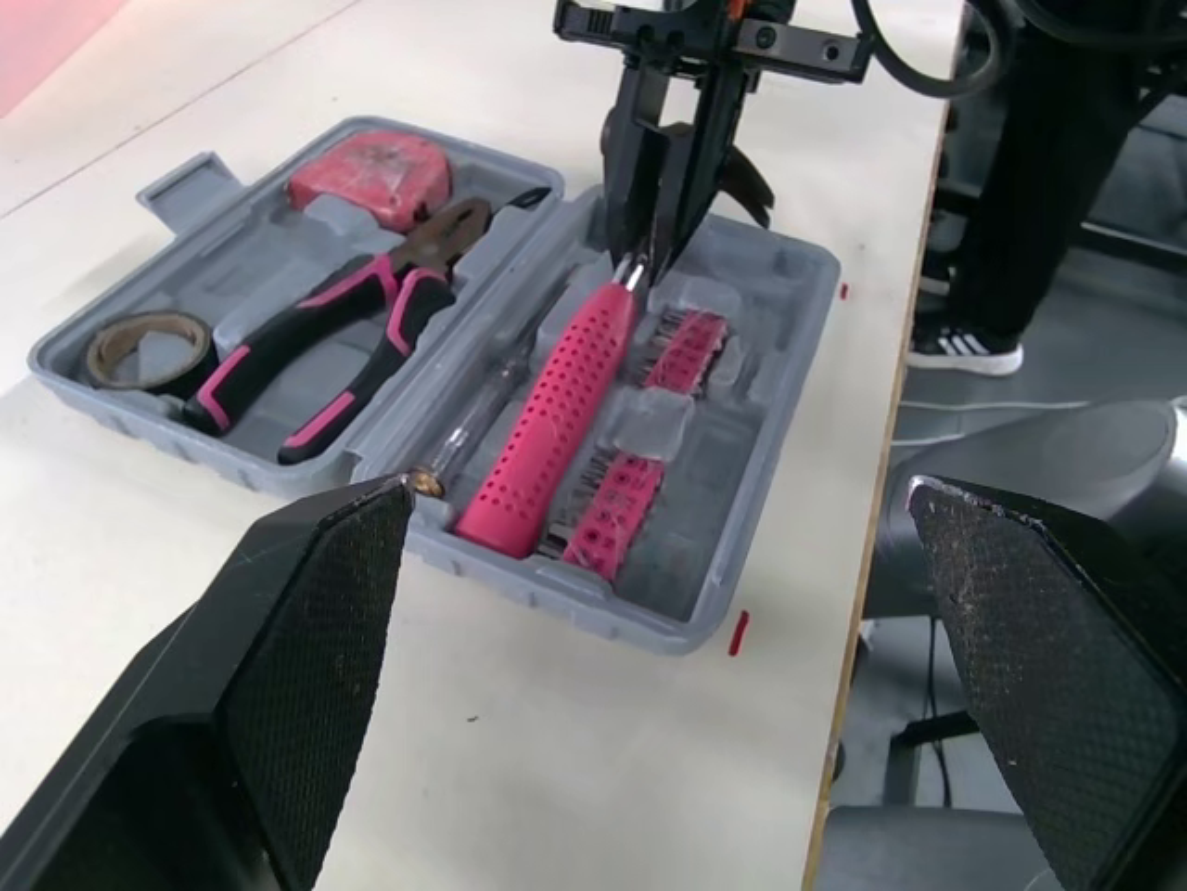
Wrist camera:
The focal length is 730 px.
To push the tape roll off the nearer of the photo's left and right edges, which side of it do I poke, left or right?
right

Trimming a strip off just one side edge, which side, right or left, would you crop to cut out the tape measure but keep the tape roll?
right

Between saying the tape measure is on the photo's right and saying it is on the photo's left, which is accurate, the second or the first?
the second

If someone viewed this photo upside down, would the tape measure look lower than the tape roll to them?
yes

